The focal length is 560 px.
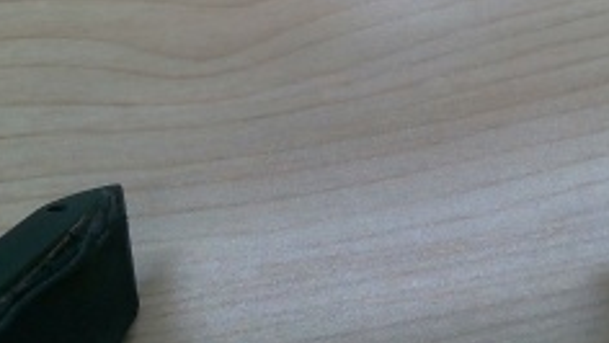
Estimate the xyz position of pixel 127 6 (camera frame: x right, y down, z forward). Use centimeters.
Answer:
(-3.9, -3.7, 13.0)

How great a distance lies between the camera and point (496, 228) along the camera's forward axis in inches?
3.94

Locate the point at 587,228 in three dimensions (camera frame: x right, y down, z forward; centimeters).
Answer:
(5.2, 1.0, 9.9)

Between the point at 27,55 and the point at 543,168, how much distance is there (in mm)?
110

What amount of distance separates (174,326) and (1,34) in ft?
0.259

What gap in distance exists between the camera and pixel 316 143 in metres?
0.111

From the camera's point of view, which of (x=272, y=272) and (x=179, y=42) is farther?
(x=179, y=42)

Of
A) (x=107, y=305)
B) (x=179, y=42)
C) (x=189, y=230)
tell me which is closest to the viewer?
(x=107, y=305)

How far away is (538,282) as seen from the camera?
95mm

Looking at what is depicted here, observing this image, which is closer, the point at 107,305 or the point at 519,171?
the point at 107,305

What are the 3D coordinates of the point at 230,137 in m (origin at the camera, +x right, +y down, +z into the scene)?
(-0.014, -0.007, 0.113)

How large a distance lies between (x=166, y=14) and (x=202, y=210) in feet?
0.161

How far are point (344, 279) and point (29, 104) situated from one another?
0.246 ft

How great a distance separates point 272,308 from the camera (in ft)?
0.316

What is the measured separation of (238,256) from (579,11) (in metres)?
0.091

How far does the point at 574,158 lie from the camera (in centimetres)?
10.6

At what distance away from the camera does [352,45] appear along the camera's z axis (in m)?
0.122

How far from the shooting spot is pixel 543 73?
11.5cm

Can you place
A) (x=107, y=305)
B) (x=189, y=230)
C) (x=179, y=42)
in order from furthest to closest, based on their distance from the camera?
(x=179, y=42)
(x=189, y=230)
(x=107, y=305)

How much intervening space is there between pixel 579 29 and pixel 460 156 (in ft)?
0.140

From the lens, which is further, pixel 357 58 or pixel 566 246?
pixel 357 58

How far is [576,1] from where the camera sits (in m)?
0.124

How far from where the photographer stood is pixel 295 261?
0.100m
